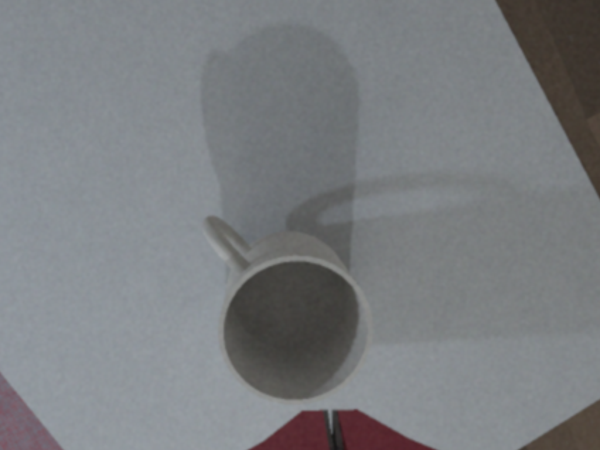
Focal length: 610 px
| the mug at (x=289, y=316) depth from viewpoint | 17.5 inches |
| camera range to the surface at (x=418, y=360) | 18.1 inches |
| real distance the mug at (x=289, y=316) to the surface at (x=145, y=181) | 5.5 inches |
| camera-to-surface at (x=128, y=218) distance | 17.0 inches |
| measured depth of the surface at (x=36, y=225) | 16.8 inches |
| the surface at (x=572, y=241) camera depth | 17.9 inches |
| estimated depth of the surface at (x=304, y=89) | 16.9 inches |
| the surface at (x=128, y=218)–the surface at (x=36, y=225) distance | 2.5 inches |
